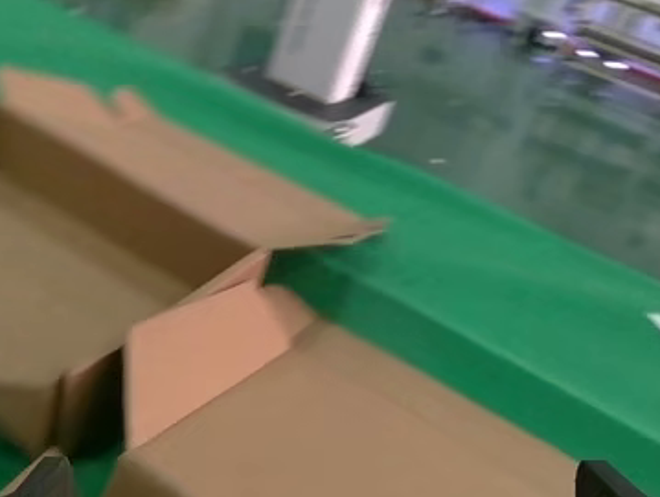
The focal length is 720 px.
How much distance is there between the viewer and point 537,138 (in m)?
4.09

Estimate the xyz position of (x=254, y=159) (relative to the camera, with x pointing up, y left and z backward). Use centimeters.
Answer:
(8.8, 7.5, -70.1)

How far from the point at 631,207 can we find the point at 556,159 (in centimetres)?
45.5

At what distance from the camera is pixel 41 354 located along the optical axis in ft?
1.24

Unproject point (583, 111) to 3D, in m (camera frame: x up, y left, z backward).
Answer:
(0.932, -1.705, -4.946)

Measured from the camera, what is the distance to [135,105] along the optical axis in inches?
27.35

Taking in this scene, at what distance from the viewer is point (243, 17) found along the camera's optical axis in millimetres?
4360

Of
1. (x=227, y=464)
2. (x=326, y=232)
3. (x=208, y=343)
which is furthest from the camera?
(x=326, y=232)

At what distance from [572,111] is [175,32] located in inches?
104.79

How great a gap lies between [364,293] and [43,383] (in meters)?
0.27

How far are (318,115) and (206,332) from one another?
218.4cm

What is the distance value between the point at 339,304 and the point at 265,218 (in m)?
0.09

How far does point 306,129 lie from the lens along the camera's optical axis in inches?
31.29

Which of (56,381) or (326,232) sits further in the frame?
(326,232)

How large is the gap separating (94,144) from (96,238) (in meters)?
0.08

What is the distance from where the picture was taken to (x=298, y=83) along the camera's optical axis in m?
2.62

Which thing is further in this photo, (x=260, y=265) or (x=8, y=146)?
(x=8, y=146)

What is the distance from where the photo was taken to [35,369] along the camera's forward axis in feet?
1.20

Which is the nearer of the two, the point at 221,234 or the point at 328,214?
the point at 221,234

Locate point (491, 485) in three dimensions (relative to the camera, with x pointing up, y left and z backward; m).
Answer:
(-0.125, -0.085, -0.405)

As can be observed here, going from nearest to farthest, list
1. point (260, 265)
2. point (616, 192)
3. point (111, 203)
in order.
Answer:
point (260, 265) → point (111, 203) → point (616, 192)

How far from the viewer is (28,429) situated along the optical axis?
300 millimetres

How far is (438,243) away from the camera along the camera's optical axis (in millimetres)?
649
